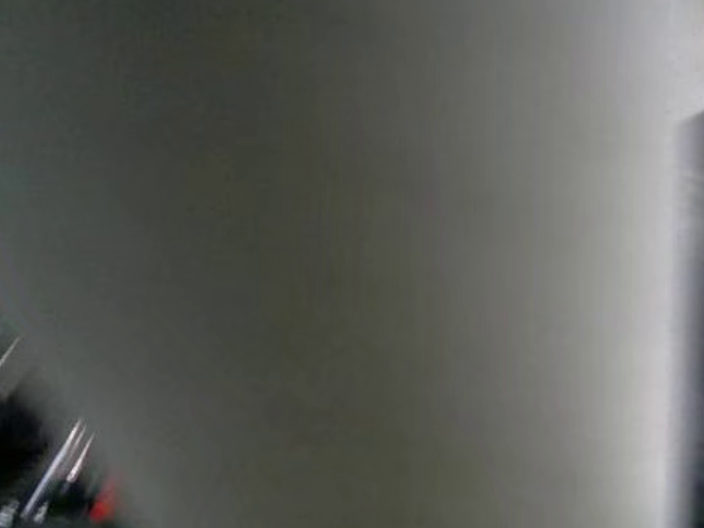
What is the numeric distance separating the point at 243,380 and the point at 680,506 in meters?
0.045

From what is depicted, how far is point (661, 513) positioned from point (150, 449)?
5.1 cm

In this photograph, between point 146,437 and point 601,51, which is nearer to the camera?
point 601,51

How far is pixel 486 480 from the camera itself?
5.4cm

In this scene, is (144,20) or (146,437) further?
(146,437)

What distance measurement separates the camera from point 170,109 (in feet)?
0.139

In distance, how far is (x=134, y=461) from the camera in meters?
0.063

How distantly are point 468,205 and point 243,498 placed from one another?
0.039 meters

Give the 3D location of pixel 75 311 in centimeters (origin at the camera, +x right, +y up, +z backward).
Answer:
(-2.4, -0.4, -5.5)

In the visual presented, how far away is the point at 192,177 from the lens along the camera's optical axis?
45 millimetres

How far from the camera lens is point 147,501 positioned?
65 mm

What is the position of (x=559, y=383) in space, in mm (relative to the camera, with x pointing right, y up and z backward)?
(18, -10, -51)

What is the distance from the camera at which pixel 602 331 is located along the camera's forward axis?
49 mm

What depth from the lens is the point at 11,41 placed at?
39 mm

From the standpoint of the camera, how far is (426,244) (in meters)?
0.046

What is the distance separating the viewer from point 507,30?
40 millimetres

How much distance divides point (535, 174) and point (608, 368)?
19 mm

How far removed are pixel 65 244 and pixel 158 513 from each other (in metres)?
0.032

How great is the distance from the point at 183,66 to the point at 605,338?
3.9cm

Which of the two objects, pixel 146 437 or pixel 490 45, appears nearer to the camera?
pixel 490 45

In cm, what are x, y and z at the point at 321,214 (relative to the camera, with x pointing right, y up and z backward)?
(-0.2, 0.4, -4.6)
